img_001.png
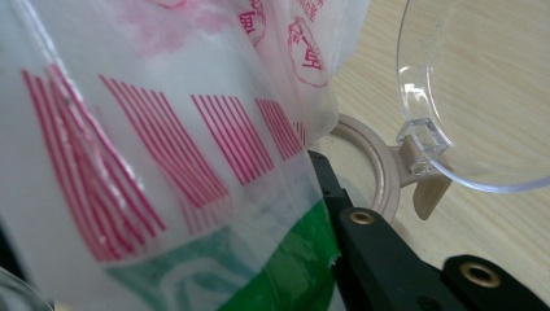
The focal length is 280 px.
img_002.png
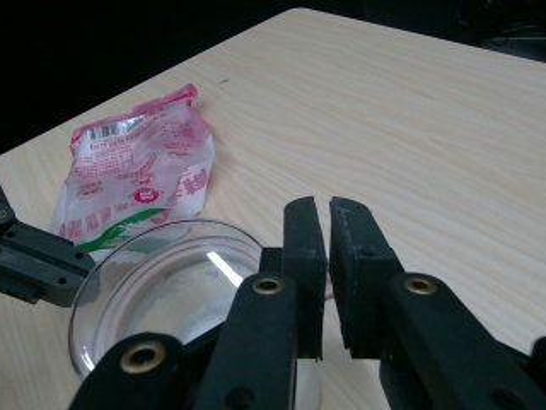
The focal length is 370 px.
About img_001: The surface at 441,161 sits 0.111 metres from the camera.
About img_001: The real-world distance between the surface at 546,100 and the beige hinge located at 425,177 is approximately 0.207 metres.
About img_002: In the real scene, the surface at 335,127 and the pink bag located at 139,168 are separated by 0.189 metres, point to point.
